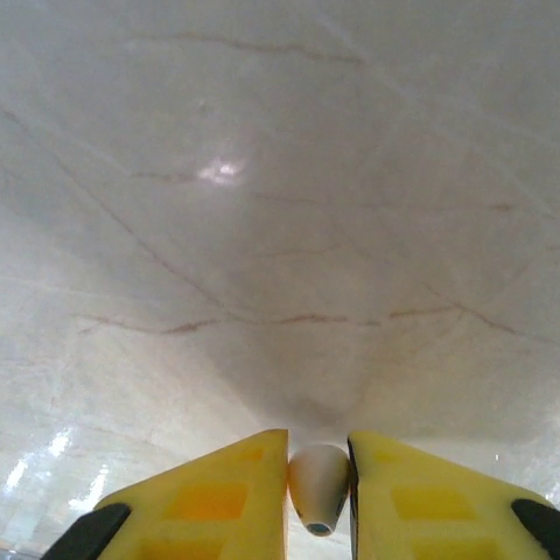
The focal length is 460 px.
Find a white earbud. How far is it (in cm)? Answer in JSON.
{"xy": [319, 488], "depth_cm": 8.8}
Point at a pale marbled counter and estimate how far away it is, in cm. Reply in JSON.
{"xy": [294, 175], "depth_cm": 5.5}
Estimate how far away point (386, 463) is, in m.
0.075
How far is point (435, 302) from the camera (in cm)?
6.6
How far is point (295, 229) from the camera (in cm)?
6.1
